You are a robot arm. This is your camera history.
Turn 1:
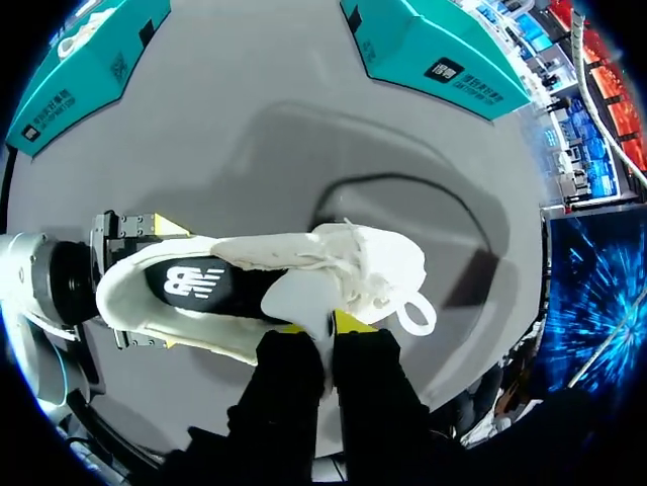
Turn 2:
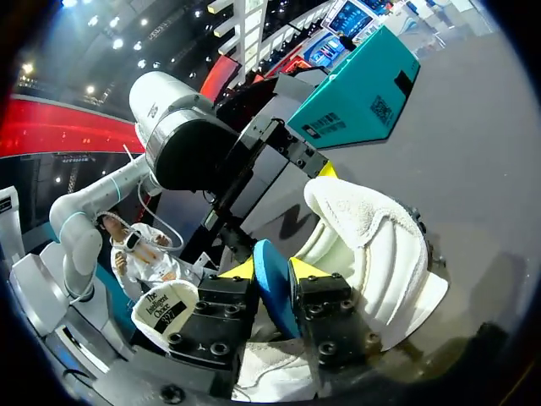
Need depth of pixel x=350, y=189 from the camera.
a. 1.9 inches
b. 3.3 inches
b
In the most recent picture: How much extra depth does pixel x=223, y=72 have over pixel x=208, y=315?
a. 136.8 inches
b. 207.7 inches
b
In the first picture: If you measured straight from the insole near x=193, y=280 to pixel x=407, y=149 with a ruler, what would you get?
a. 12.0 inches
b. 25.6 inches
a
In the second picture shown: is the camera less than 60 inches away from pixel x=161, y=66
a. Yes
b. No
b
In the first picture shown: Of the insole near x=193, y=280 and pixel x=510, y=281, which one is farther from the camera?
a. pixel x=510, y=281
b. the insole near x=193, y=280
a
